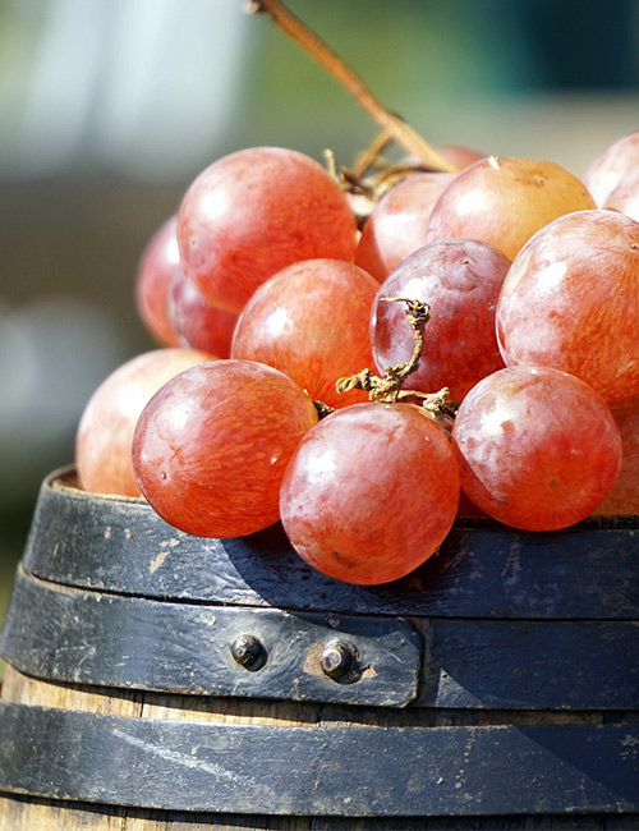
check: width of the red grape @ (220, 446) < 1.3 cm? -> No.
